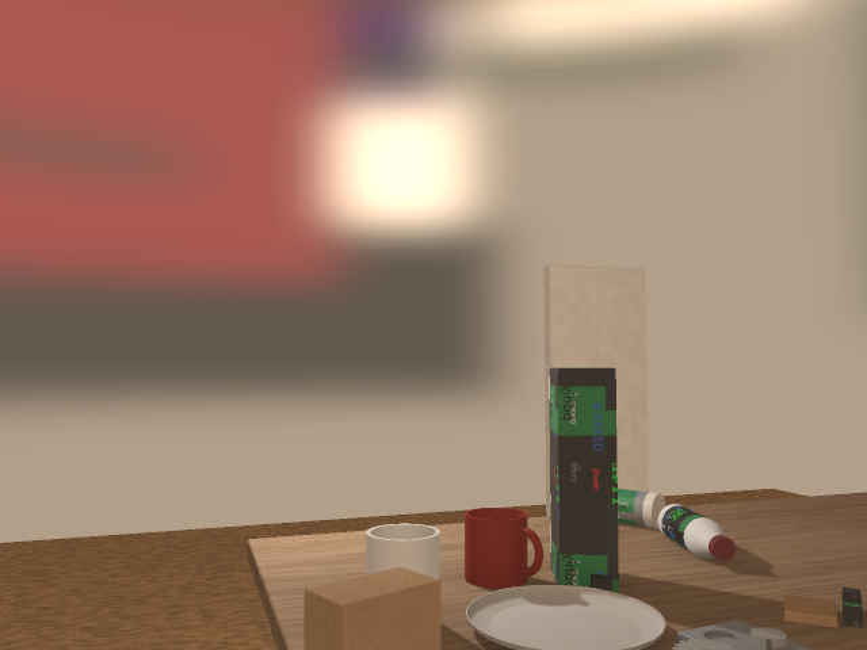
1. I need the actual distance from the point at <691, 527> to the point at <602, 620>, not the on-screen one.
30.0 cm
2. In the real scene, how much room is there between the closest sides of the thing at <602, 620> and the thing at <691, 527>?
20.9 cm
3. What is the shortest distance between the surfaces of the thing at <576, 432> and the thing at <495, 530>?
2.0 cm
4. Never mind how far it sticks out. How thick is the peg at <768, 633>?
3.0 cm
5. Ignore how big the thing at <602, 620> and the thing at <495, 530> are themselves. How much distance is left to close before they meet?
2.1 cm
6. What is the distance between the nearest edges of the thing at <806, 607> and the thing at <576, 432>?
17.2 cm
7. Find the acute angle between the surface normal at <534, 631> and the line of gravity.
0°
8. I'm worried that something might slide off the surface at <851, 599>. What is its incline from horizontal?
2°
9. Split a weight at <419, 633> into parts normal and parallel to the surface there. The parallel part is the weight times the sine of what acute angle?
90°
